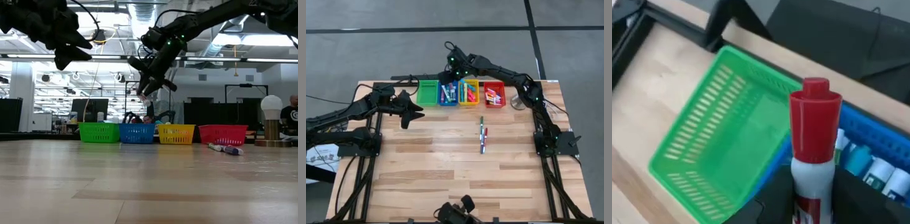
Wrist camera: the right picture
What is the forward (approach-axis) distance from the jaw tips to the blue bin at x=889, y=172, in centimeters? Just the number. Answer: 9.7
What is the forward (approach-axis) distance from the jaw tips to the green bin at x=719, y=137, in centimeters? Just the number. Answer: 18.6
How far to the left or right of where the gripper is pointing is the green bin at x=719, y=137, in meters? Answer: 0.091 left
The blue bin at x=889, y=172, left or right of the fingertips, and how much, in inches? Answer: 3.0 right
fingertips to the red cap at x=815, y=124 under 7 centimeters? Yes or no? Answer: yes
